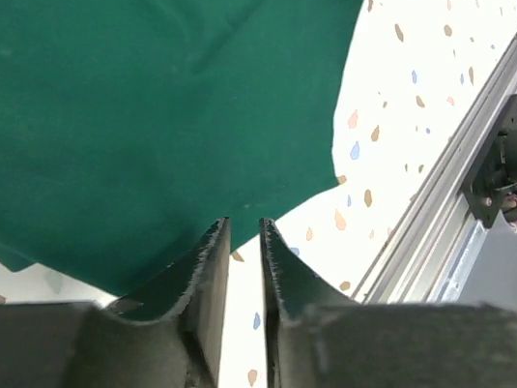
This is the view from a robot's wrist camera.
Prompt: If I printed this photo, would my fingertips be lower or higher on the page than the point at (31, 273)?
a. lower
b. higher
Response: b. higher

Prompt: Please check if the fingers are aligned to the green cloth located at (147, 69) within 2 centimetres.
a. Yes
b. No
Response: b. No

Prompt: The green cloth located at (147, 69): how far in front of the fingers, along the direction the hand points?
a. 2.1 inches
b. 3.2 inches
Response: a. 2.1 inches

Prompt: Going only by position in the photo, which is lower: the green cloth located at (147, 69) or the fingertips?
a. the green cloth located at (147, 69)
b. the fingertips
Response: b. the fingertips

